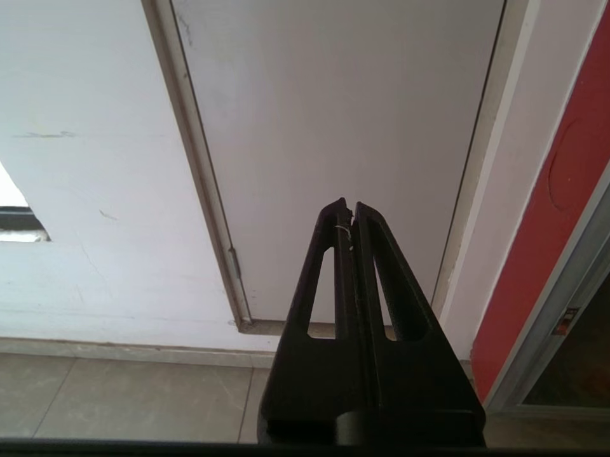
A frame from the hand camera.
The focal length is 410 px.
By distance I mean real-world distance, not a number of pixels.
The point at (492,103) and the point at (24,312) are 127.2 cm apart.
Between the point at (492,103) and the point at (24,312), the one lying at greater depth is the point at (24,312).
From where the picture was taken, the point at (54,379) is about 123.3 cm away.
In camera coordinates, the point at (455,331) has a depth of 103.4 cm.
